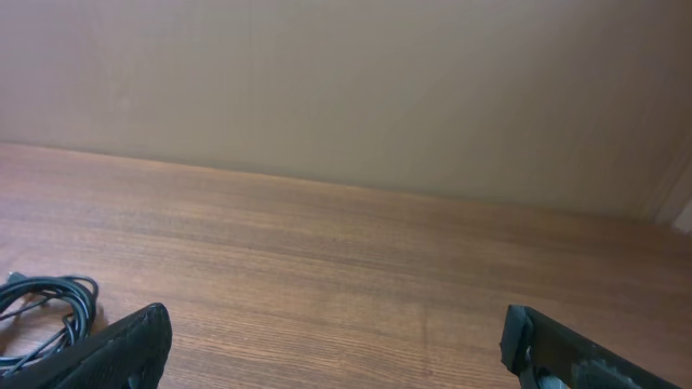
Camera distance of point [321, 111]? Use cm. Leave out the unit.
59.3
Looking at this photo, what's the depth of point [489, 271]? Use cm. Leave out the unit.
43.6
Where along the depth axis is point [561, 230], counting from the camera? Use cm. Leave out the unit.
55.3
Compute the norm of the vector from point [561, 230] to point [489, 271]. Use cm. Leave out the unit.
20.6
How far from the camera would you say point [250, 118] is? Use cm. Leave out the unit.
60.9
